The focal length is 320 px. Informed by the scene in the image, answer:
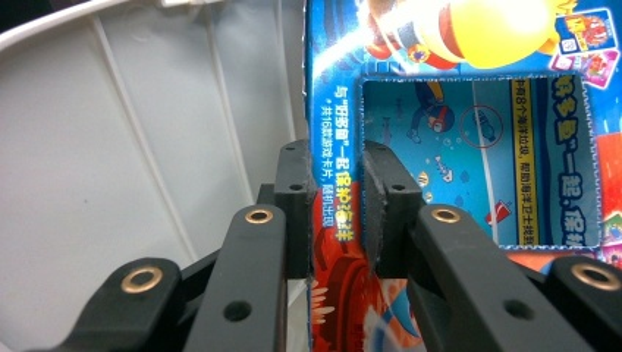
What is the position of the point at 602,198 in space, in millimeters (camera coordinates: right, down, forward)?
(85, 7, 92)

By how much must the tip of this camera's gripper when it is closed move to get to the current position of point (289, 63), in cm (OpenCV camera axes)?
(-1.9, -5.0, 2.4)

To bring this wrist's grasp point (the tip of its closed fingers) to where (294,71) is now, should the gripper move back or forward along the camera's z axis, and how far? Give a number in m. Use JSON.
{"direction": "forward", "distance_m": 0.028}

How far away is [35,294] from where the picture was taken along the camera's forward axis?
0.081 meters

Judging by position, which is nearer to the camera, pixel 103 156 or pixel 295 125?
pixel 103 156

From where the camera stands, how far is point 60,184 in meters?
0.080

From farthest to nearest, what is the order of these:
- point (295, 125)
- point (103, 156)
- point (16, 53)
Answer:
1. point (295, 125)
2. point (103, 156)
3. point (16, 53)

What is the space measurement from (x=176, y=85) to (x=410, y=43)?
7.2 cm

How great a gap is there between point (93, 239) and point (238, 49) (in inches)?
3.00

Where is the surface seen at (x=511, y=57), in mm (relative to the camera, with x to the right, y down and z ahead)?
(59, -35, 94)

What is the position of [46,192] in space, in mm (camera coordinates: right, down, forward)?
(-65, 4, 77)

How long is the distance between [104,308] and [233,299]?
0.071 feet

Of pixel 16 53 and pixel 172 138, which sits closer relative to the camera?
pixel 16 53

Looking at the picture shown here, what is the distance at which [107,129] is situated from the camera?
3.36 inches

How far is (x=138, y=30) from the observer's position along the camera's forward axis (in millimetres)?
84

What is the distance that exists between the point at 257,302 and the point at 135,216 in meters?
0.066

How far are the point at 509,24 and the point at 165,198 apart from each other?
12.0 centimetres

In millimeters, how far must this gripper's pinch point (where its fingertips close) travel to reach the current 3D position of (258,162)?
43

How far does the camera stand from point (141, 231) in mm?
102

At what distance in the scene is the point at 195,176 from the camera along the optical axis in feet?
0.373

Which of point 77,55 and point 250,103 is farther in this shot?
point 250,103

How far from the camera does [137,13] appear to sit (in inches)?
3.24

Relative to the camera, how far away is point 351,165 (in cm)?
9.2

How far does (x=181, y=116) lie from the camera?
0.337 ft

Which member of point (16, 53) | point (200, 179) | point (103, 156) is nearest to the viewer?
point (16, 53)

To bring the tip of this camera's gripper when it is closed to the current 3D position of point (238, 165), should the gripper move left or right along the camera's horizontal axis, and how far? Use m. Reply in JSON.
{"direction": "left", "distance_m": 0.039}
